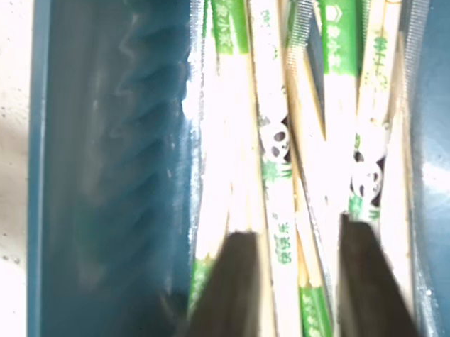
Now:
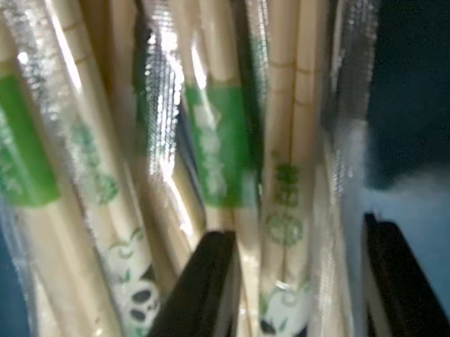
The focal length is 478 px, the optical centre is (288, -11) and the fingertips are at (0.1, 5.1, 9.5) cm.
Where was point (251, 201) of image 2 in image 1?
[352, 70]
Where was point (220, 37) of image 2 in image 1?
out of view
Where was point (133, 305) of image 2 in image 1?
[273, 143]
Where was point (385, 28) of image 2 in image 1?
out of view
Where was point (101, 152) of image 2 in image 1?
[272, 28]
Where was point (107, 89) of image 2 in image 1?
out of view
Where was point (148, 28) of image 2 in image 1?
out of view
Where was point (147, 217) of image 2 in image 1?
[287, 82]
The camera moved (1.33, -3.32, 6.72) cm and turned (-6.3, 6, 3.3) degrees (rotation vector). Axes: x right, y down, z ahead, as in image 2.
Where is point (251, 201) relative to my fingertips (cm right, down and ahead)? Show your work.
In image 1: (352, 70)
Lens distortion: small
Corrected for the turn = (352, 70) rotated by (6.3, -6, -3.3) degrees = (304, 14)
Parallax in y = 14 - 201 = -187 px
Pixels from centre = 14 - (-11) = 25 px
Depth = (focal length × move down - pixels from centre × move ahead) / parallax = (478 × (-3.32) - 25 × 6.72) / (-187) = (-1586.96 - 168) / (-187) = -1754.96 / (-187) = 9.4 cm
Right of the camera ≈ -0.7 cm
Down from the camera ≈ 3.9 cm
From the fingertips = (right, down, depth) - fingertips = (-0.7, 3.9, 9.4) - (0.1, 5.1, 9.5) = (-0.8, -1.2, -0.1) cm
Would closing now pinch that exact spot? maybe
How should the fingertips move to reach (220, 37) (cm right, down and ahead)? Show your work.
In image 1: out of view, so can't triangulate
Depth ≈ 8.2 cm
Right of the camera = (x - centre x) × depth / focal length = (220 - 288) × 8.2 / 478 = -1.2 cm
Down from the camera = (y - centre y) × depth / focal length = (37 - (-11)) × 8.2 / 478 = 0.8 cm
From the fingertips = (right, down, depth) - fingertips = (-1.2, 0.8, 8.2) - (0.1, 5.1, 9.5) = (-1.3, -4.3, -1.3) cm
Would closing now pinch that exact spot? no
